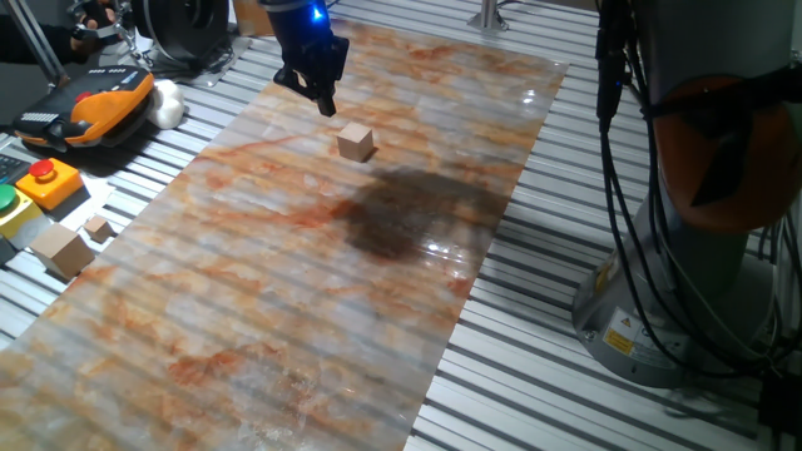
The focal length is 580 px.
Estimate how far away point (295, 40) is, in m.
0.725
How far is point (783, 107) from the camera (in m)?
0.456
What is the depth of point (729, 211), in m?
0.496
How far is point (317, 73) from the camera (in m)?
0.776
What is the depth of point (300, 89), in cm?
76.8
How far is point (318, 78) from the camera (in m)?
0.781
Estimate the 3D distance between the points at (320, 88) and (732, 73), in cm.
50.9
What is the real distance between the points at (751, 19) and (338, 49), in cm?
51.6
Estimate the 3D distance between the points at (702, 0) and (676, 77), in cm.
6.2
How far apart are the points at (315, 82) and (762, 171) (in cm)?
53.8
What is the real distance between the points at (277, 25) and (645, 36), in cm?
43.7
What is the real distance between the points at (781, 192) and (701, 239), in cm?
8.0
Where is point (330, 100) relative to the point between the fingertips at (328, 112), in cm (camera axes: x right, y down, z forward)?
0.4, -1.3, -1.5
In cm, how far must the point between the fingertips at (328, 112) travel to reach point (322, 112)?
2.1
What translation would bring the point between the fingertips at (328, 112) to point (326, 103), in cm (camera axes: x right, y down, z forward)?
0.0, -0.7, -2.6
